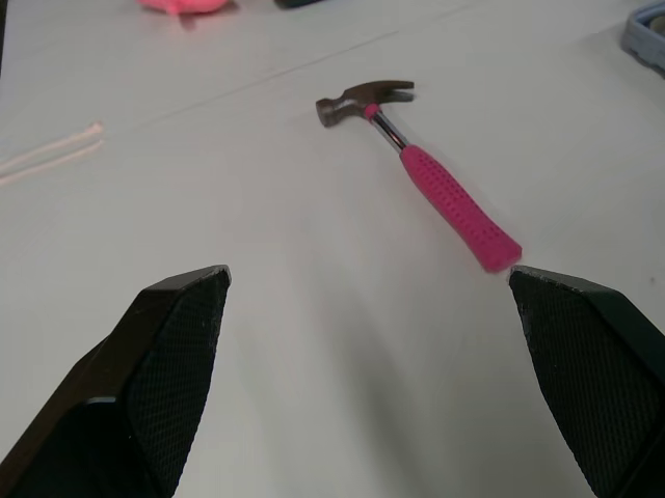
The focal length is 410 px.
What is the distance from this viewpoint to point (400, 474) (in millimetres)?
175

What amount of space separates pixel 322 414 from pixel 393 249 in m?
0.10

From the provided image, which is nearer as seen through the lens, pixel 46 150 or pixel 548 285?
pixel 548 285

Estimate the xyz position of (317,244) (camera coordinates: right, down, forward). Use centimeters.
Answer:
(-1.0, -0.2, 25.0)

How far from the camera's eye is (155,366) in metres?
0.06

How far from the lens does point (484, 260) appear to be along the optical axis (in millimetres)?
225

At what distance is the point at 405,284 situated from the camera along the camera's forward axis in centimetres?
22.8

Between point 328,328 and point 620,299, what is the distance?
15.9 centimetres

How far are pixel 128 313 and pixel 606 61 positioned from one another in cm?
36.9

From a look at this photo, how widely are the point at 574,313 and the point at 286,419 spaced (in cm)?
15.1

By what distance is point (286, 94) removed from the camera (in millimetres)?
339

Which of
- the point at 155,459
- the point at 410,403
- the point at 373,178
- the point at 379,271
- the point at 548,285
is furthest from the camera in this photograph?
the point at 373,178

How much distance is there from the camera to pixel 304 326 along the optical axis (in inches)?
8.68

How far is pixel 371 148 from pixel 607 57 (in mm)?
196

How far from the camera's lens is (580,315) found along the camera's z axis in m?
0.07

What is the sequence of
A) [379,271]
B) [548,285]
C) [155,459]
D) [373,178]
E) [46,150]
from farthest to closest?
[46,150] > [373,178] > [379,271] > [548,285] > [155,459]

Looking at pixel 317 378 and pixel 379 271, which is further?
pixel 379 271

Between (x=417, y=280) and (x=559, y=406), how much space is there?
150 millimetres

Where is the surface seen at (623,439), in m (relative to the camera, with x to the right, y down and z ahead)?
(0.045, 0.030, 0.063)

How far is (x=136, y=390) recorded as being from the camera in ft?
0.19

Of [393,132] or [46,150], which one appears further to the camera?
[46,150]

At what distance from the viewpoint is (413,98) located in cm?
31.3

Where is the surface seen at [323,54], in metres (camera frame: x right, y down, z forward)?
(-0.009, -0.172, 0.366)
